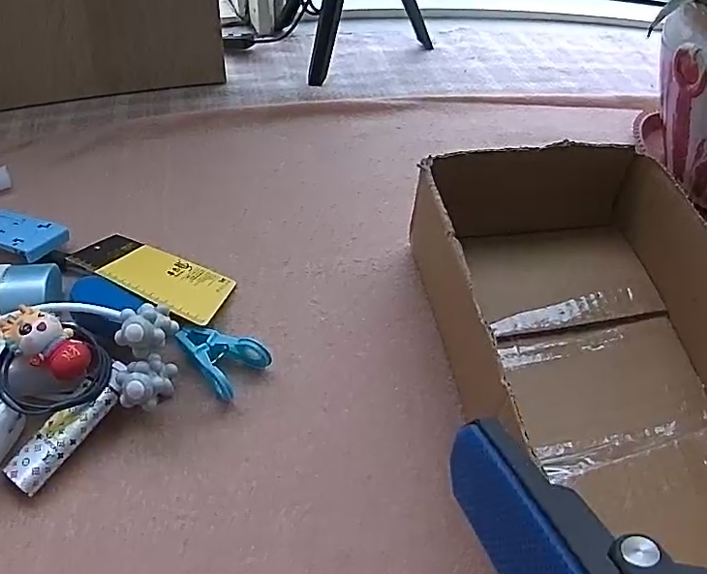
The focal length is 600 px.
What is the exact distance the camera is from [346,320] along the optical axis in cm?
33.0

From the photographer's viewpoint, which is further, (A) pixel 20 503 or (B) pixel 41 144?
(B) pixel 41 144

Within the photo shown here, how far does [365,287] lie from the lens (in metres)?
0.348

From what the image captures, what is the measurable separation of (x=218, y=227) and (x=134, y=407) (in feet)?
0.442

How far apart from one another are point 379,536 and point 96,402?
14.5 centimetres

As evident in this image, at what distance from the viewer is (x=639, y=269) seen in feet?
1.201

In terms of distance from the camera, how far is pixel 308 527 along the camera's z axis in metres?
0.251

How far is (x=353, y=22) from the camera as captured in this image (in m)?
0.597

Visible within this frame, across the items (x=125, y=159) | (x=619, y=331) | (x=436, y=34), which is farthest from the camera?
(x=436, y=34)

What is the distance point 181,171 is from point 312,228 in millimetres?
108

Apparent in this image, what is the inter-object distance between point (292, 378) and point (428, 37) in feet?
1.317

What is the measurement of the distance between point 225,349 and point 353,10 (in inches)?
17.43

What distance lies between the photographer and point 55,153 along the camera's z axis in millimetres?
408

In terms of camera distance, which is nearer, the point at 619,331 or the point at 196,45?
the point at 619,331

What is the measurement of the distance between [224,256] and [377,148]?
5.99 inches

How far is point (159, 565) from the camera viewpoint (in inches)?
9.06

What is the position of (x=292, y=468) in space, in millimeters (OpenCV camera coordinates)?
(-25, 84, 269)

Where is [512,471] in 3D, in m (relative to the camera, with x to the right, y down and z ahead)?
(0.028, 0.030, 0.095)

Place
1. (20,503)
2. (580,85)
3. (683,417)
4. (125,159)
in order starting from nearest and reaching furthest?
(20,503) → (683,417) → (125,159) → (580,85)

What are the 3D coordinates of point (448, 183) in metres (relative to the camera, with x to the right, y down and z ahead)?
(0.057, -0.059, 0.347)

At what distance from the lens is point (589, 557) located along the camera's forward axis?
75 millimetres

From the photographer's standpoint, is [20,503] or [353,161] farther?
[353,161]

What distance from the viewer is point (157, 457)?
264 millimetres
